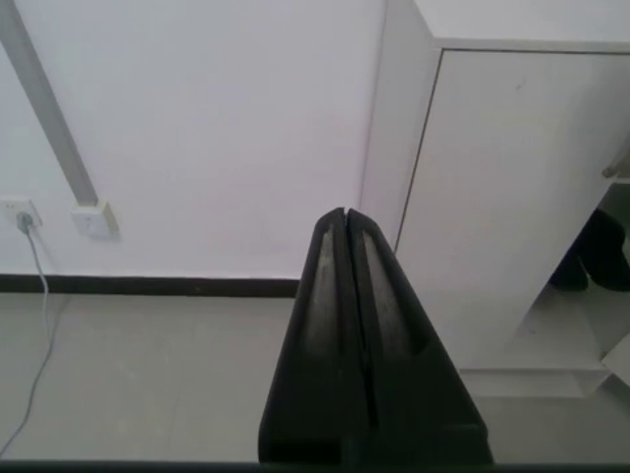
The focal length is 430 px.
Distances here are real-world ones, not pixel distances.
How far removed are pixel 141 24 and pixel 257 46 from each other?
0.562 ft

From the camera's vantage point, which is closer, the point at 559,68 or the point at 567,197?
the point at 559,68

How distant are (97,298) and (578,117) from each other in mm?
1061

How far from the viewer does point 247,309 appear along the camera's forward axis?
105.3 cm

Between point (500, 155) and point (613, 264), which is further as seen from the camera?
point (613, 264)

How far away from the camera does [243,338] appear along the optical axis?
1003 mm

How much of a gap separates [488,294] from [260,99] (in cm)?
47.2

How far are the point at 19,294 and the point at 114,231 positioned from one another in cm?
38.1

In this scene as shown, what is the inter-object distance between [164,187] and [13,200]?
1.055ft

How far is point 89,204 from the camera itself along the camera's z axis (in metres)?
0.851

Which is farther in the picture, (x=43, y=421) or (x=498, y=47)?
(x=43, y=421)

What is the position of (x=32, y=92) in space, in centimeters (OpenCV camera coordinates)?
(-45.0, -22.9, 68.0)

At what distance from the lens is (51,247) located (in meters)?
0.963

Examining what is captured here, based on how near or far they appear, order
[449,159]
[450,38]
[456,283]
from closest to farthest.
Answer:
[450,38] < [449,159] < [456,283]

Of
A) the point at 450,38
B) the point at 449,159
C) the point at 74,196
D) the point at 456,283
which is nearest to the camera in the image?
the point at 450,38

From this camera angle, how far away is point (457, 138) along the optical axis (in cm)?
43.4

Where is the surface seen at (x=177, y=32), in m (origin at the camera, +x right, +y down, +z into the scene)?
(-0.203, -0.302, 0.636)

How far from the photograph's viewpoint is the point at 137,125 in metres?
0.741

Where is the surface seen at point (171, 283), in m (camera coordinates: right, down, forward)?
(-0.347, 0.112, 1.035)

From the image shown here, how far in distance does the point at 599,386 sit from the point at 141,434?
39.22 inches

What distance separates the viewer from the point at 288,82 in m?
0.686

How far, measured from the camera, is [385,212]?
1.935ft

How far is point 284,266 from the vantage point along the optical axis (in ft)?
3.301
